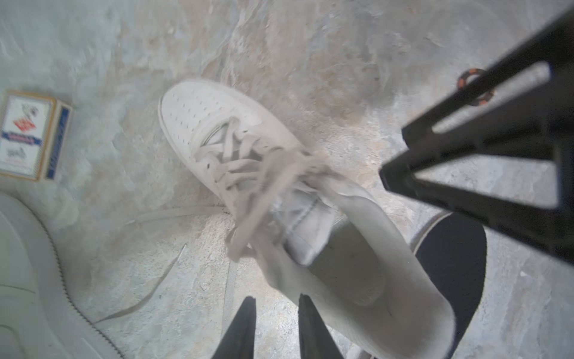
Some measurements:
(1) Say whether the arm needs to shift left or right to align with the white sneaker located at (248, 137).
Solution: Pretty sure it's left.
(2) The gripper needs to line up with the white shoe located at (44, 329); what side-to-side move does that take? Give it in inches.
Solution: Just about 9.8 in left.
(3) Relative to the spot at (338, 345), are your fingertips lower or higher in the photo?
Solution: The fingertips are higher in the photo.
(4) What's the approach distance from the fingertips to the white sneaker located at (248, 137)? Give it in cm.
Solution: 11.2 cm in the pointing direction.
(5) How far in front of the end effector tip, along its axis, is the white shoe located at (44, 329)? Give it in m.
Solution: 0.064 m along the approach axis.
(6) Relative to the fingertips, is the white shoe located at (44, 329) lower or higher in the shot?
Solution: The white shoe located at (44, 329) is lower in the shot.
